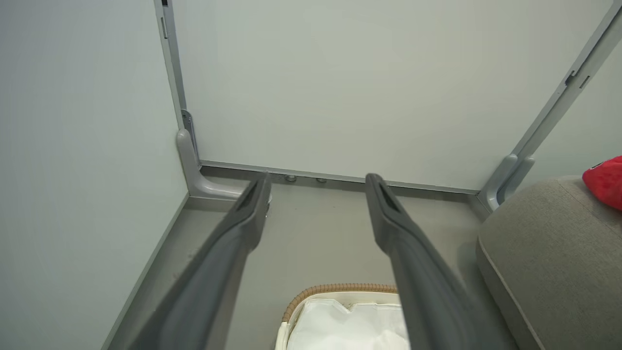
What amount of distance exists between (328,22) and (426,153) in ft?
1.51

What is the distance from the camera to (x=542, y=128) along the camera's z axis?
0.67 metres

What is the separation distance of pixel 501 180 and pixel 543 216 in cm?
37.3

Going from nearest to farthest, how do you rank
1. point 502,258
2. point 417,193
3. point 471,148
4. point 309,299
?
1. point 309,299
2. point 502,258
3. point 471,148
4. point 417,193

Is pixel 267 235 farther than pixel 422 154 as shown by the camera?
No

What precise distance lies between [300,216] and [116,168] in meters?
0.47

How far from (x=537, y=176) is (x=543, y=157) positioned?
8.4 cm

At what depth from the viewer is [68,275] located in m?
0.27

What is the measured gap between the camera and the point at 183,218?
2.067 ft

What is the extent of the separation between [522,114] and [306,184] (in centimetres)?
66.2

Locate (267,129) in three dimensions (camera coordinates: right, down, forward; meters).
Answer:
(-0.117, -0.103, 0.646)

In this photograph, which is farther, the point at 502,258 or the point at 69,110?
the point at 502,258

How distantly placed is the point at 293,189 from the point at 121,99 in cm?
53.3

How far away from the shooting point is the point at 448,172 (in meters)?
0.75

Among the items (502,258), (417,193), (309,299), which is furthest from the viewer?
(417,193)

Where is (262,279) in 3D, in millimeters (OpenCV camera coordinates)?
(-111, 258, 537)

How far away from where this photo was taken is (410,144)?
687mm

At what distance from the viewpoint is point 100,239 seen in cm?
31.4

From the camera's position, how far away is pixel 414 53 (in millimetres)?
538

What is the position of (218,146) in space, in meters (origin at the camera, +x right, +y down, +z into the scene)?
(-0.262, -0.060, 0.672)

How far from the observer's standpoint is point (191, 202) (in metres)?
0.67

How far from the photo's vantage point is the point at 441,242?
697mm

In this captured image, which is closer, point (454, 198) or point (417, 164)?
point (417, 164)
